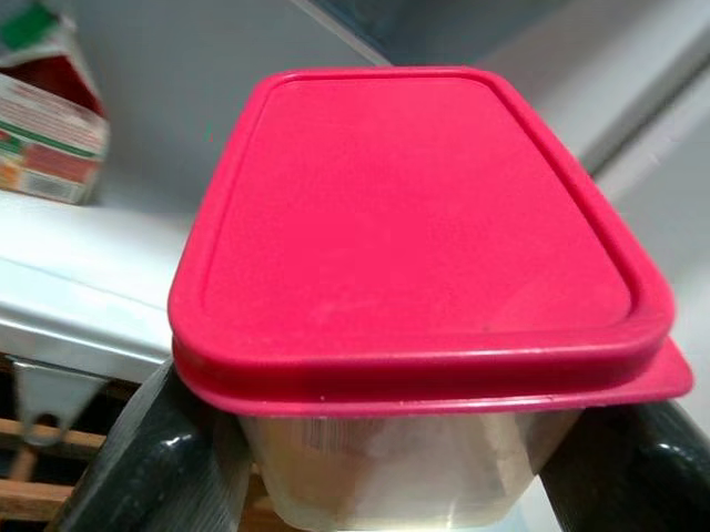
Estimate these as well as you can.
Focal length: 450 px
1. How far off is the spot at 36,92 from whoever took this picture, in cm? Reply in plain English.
Maybe 22.4 centimetres.
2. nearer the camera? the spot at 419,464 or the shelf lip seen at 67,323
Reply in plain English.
The spot at 419,464 is in front.
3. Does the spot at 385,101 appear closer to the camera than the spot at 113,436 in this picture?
no
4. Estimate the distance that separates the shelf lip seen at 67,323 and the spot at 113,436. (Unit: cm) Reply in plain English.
That's roughly 19.1 centimetres.
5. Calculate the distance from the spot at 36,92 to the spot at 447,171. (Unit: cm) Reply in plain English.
About 24.1 centimetres.
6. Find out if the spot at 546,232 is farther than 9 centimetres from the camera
no
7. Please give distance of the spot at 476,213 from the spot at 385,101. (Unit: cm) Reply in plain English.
It's about 3.8 centimetres.
